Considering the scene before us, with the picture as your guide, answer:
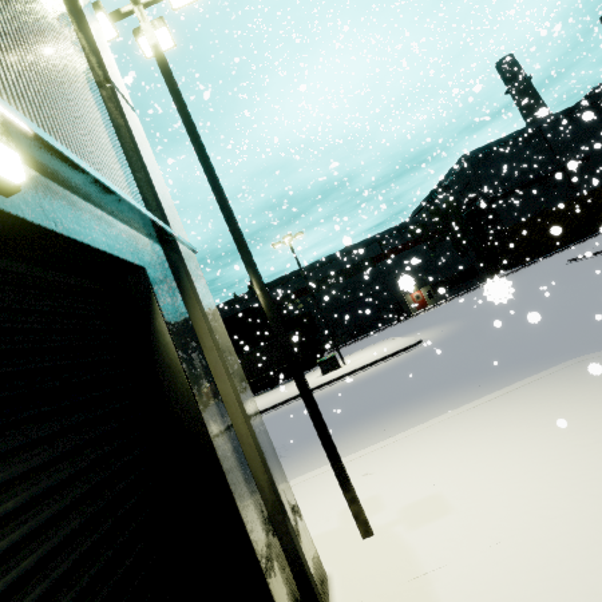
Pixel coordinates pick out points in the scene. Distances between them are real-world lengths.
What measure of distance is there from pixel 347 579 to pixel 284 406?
19.8 m

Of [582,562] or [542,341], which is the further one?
[542,341]

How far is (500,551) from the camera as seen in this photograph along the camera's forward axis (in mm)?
5164

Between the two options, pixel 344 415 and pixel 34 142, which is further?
pixel 344 415

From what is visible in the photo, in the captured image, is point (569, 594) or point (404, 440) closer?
point (569, 594)

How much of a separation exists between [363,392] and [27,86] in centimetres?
1774

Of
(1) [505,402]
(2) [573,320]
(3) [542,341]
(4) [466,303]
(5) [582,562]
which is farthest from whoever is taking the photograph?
(4) [466,303]

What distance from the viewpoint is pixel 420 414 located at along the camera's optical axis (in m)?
12.6

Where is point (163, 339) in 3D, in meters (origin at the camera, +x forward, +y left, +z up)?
(4.34, 1.43, -0.38)

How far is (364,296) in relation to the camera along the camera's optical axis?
55103 millimetres

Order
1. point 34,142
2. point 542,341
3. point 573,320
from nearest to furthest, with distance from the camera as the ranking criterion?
1. point 34,142
2. point 542,341
3. point 573,320

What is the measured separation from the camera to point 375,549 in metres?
6.23

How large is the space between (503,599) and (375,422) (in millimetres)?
9368

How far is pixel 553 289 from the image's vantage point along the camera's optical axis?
25398 mm

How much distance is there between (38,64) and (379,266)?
52.7 meters

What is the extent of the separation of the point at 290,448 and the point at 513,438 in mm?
8536

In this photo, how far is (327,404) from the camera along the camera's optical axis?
20.2 metres

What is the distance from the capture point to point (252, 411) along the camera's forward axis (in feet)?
18.8

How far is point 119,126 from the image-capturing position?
559 cm

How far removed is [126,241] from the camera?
13.7 ft

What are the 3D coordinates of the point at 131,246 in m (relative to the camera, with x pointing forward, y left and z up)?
(4.27, 1.76, 0.57)

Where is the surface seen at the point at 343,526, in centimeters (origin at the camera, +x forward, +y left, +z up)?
(728, -64, -361)

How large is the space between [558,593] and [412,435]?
5.93 metres
